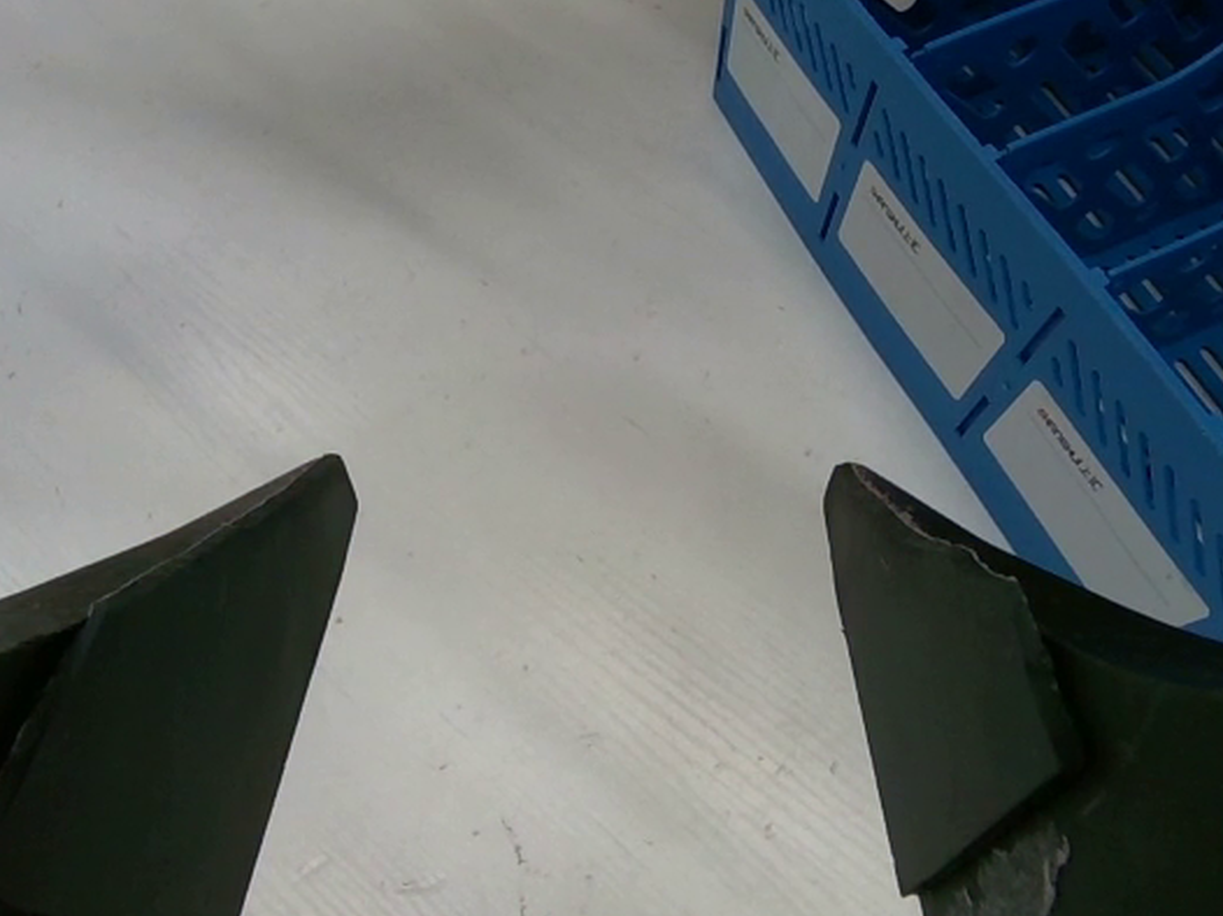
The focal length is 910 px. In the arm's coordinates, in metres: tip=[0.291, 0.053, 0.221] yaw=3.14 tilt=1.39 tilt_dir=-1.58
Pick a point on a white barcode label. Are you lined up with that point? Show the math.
White barcode label: at (794, 112)
Going straight down, the gripper lands at: (590, 701)
Error right in the image ≈ 0.079 m
Error up in the image ≈ 0.225 m
Image right, in the arm's axes = (cos(yaw), sin(yaw)) = (cos(3.14), sin(3.14)) = (-1.000, 0.002)
Image up, in the arm's axes = (-sin(yaw), cos(yaw)) = (-0.002, -1.000)
Move = error right * image right + error up * image up = 0.079 * (-1.000, 0.002) + 0.225 * (-0.002, -1.000) = (-0.079, -0.225) m
Target = tip + move = (0.291, 0.053) + (-0.079, -0.225) = (0.212, -0.172) m
Distance to move = sqrt((-0.079)^2 + (-0.225)^2) = 0.238 m
Lined up (within 0.02 m)? 0.238 >= 0.02, so no
